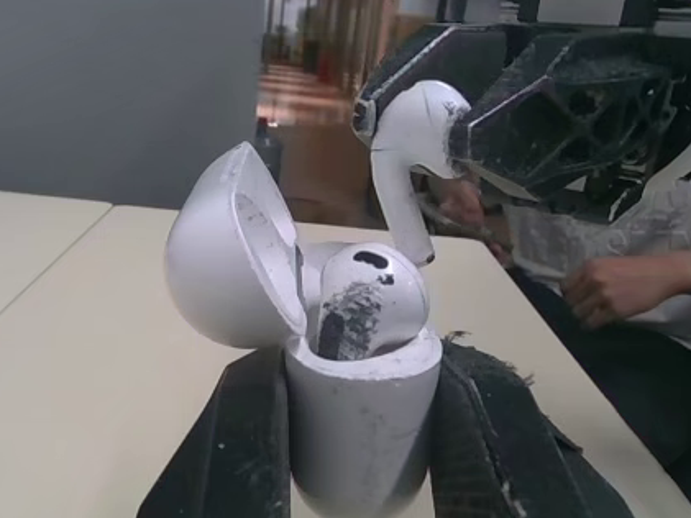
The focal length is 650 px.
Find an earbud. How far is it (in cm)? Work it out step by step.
Pixel: (375, 295)
Opposite edges: (370, 243), (370, 356)
Apparent span = 356 - 243 = 113 px
Actual span ≈ 1.5 cm
Distance from the camera = focal length * actual span / apparent span = 650 * 1.5 / 113 = 8.6 cm
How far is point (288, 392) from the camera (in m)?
0.082
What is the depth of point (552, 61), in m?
0.111
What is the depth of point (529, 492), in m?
0.063
